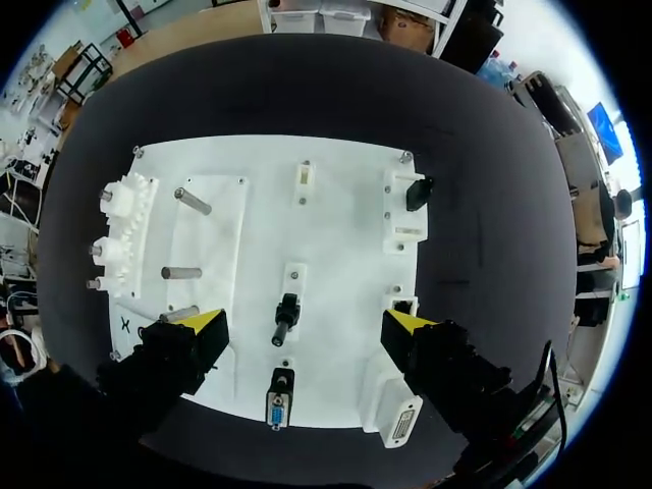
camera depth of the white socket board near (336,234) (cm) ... 16
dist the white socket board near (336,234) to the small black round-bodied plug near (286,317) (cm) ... 7
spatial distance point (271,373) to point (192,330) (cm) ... 10
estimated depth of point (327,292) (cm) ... 15
